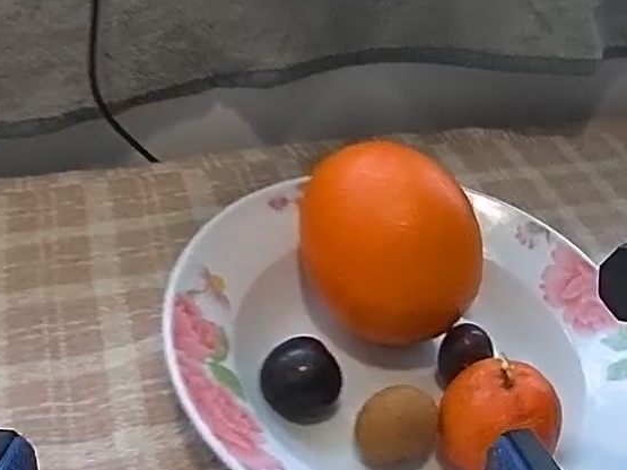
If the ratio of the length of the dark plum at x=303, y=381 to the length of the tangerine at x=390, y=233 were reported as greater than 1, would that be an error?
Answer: Yes.
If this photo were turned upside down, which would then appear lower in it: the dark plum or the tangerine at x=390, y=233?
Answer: The tangerine.
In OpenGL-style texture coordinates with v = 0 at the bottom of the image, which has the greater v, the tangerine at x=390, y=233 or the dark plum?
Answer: The tangerine.
